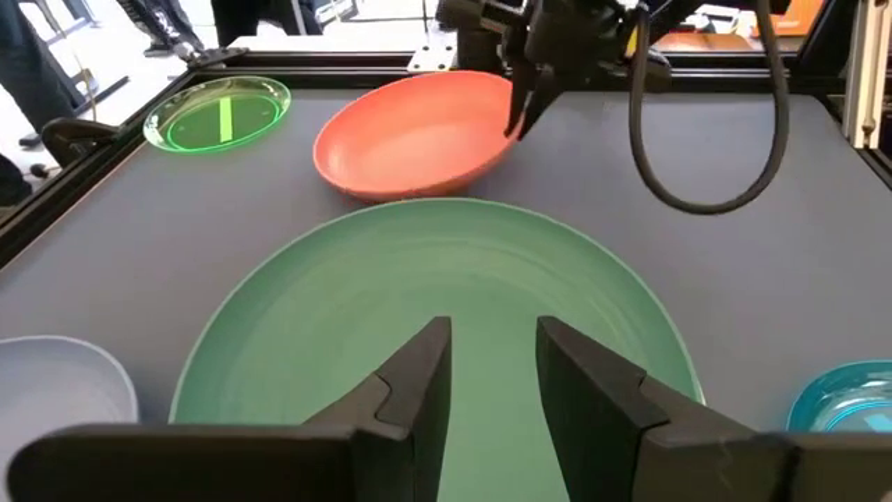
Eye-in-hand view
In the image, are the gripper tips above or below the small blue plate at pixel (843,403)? above
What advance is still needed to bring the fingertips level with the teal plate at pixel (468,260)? about 202 millimetres
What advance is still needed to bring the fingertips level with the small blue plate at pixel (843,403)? about 105 millimetres
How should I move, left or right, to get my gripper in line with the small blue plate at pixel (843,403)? right
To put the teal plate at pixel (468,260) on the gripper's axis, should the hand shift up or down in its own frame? down
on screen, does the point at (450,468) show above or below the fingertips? below
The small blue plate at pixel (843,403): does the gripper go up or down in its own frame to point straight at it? down
